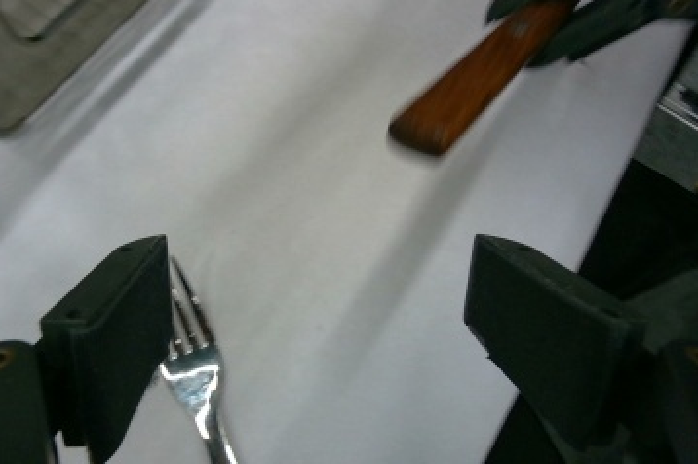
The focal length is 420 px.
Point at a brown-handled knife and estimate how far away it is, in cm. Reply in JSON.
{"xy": [431, 123], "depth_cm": 11.3}
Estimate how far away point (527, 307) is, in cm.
7.9
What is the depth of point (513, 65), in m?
0.123
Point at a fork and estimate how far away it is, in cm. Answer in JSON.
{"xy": [193, 365], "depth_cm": 17.4}
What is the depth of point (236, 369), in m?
0.177
